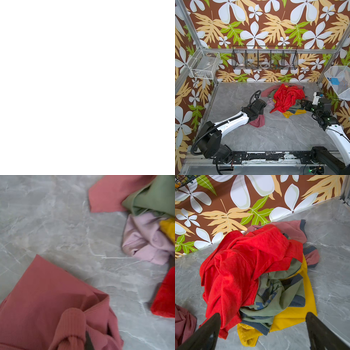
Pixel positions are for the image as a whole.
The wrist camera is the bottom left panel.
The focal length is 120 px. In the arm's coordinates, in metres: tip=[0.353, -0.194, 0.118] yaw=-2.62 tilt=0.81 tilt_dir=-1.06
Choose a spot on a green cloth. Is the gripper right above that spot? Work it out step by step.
Green cloth: pixel (168, 191)
Spot straight below the gripper: (78, 340)
Offset right in the image ≈ 0.143 m
Offset up in the image ≈ 0.187 m
Image right, in the arm's axes = (cos(yaw), sin(yaw)) = (cos(-2.62), sin(-2.62)) = (-0.867, -0.498)
Image up, in the arm's axes = (-sin(yaw), cos(yaw)) = (0.498, -0.867)
Move = offset right × image right + offset up × image up = 0.143 × (-0.867, -0.498) + 0.187 × (0.498, -0.867) = (-0.031, -0.233) m
Target = tip + move = (0.353, -0.194) + (-0.031, -0.233) = (0.322, -0.427) m
Distance to move = √((-0.031)² + (-0.233)²) = 0.235 m
Lined up (within 0.02 m)? 0.235 ≥ 0.02, so no
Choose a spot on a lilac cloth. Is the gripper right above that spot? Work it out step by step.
Lilac cloth: pixel (144, 241)
Spot straight below the gripper: (78, 340)
Offset right in the image ≈ 0.124 m
Offset up in the image ≈ 0.135 m
Image right, in the arm's axes = (cos(yaw), sin(yaw)) = (cos(-2.62), sin(-2.62)) = (-0.867, -0.498)
Image up, in the arm's axes = (-sin(yaw), cos(yaw)) = (0.498, -0.867)
Move = offset right × image right + offset up × image up = 0.124 × (-0.867, -0.498) + 0.135 × (0.498, -0.867) = (-0.040, -0.179) m
Target = tip + move = (0.353, -0.194) + (-0.040, -0.179) = (0.313, -0.373) m
Distance to move = √((-0.040)² + (-0.179)²) = 0.183 m
Lined up (within 0.02 m)? 0.183 ≥ 0.02, so no
